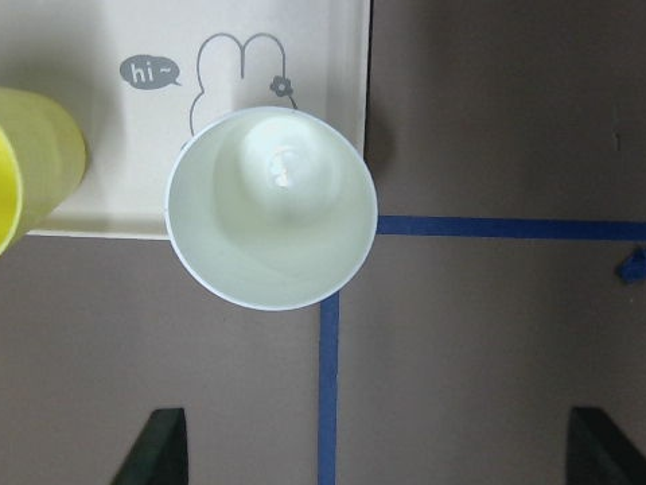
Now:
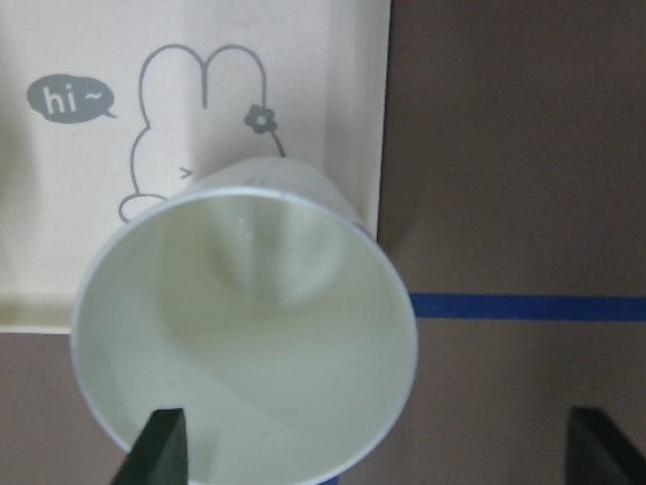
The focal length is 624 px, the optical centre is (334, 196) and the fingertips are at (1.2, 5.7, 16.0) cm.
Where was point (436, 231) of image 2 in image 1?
[407, 168]
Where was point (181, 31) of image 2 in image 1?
[226, 24]
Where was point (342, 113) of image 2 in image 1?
[338, 80]
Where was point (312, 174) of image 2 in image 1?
[317, 121]
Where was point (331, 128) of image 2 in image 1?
[331, 92]
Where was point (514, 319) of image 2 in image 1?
[467, 236]
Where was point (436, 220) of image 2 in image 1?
[406, 159]
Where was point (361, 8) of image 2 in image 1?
[350, 7]
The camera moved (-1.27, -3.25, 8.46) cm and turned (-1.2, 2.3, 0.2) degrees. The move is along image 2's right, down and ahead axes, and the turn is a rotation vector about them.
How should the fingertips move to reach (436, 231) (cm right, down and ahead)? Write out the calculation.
Match in image 1: (407, 168)
Lens distortion: small
Corrected for the turn = (407, 168) rotated by (1.2, -2.3, -0.2) degrees = (382, 155)
Disparity in y = 155 - 231 = -76 px
Pixels from centre = 155 - 196 = -41 px
Depth = (focal length * move down - pixels from centre * move ahead) / disparity = (624 * (-3.25) - (-41) * 8.46) / (-76) = (-2028 - (-346.86)) / (-76) = -1681.14 / (-76) = 22.1 cm
Right of the camera = (x - centre x) * depth / focal length = (436 - 334) * 22.1 / 624 = 3.6 cm
Down from the camera = (y - centre y) * depth / focal length = (231 - 196) * 22.1 / 624 = 1.2 cm
From the fingertips = (right, down, depth) - fingertips = (3.6, 1.2, 22.1) - (1.2, 5.7, 16.0) = (2.4, -4.5, 6.1) cm
If I closed now, would that point be between the fingertips? no
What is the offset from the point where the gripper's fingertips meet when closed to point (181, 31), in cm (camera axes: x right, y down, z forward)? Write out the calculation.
Match in image 1: (226, 24)
Lens distortion: small
Corrected for the turn = (226, 24) rotated by (1.2, -2.3, -0.2) degrees = (199, 9)
Disparity in y = 9 - 31 = -22 px
Pixels from centre = 9 - 196 = -187 px
Depth = (focal length * move down - pixels from centre * move ahead) / disparity = (624 * (-3.25) - (-187) * 8.46) / (-22) = (-2028 - (-1582.02)) / (-22) = -445.98 / (-22) = 20.3 cm
Right of the camera = (x - centre x) * depth / focal length = (181 - 334) * 20.3 / 624 = -5.0 cm
Down from the camera = (y - centre y) * depth / focal length = (31 - 196) * 20.3 / 624 = -5.4 cm
From the fingertips = (right, down, depth) - fingertips = (-5.0, -5.4, 20.3) - (1.2, 5.7, 16.0) = (-6.2, -11.1, 4.3) cm
If I closed now, would that point be between the fingertips? no
